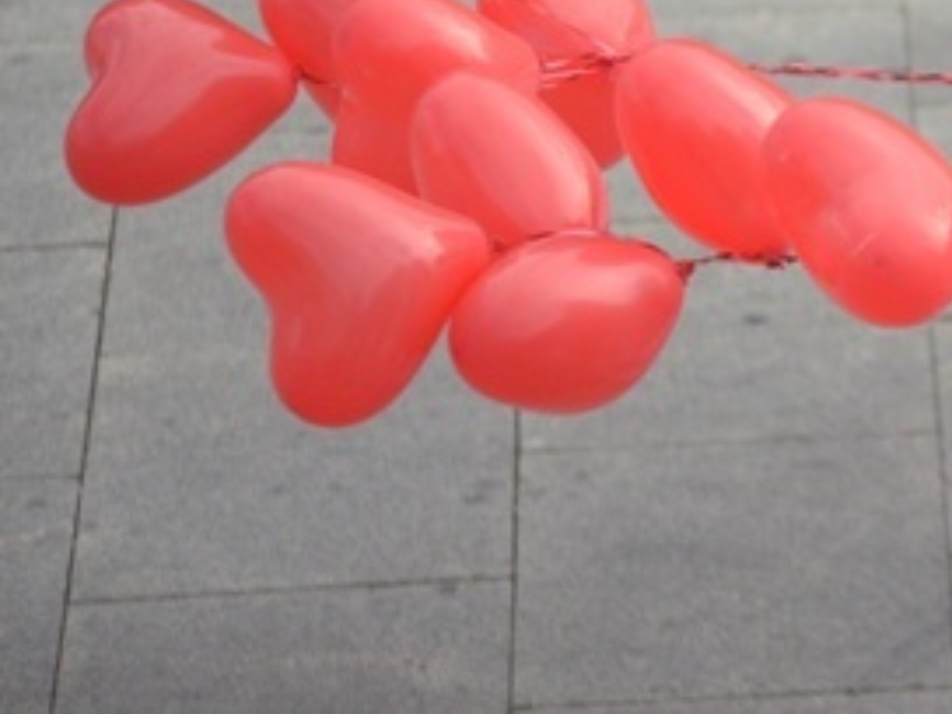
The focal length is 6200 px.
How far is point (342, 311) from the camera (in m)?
6.757
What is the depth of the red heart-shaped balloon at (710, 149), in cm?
726.3
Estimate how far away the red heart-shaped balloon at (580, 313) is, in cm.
674.3
